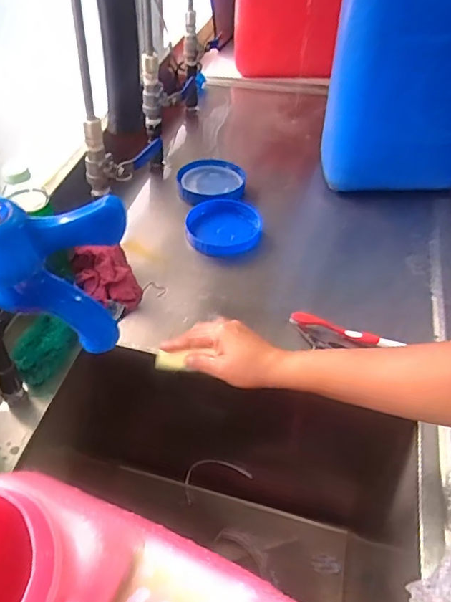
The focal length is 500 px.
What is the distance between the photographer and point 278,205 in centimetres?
88.3

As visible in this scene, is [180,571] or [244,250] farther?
[244,250]

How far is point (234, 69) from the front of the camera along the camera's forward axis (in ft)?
4.80

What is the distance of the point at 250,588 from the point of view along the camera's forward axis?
36.9 centimetres

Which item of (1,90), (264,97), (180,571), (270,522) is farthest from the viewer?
(264,97)

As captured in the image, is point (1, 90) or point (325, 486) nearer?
point (325, 486)

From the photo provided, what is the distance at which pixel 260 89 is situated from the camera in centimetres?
122.4

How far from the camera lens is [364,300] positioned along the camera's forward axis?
2.487 feet

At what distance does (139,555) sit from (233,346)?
0.23 metres

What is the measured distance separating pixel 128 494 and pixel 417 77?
2.687 feet

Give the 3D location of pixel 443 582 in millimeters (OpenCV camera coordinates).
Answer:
(134, 176, 323)

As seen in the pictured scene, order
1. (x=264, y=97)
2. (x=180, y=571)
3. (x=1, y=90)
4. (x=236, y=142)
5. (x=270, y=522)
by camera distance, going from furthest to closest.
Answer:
1. (x=264, y=97)
2. (x=236, y=142)
3. (x=1, y=90)
4. (x=270, y=522)
5. (x=180, y=571)

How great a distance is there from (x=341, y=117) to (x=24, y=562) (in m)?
0.80

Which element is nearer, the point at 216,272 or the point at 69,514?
the point at 69,514

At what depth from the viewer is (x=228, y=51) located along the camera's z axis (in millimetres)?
1433

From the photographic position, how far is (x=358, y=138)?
883mm

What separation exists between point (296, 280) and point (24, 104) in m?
0.65

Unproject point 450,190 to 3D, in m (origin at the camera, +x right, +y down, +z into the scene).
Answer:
(0.373, -0.184, 0.906)

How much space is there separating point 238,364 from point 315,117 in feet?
2.46

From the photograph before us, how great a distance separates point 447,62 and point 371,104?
0.371ft

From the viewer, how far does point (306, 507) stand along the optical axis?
0.84 m

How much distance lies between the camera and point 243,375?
0.54m

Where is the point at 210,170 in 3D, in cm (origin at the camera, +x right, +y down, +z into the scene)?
(-3.3, -24.0, 93.6)
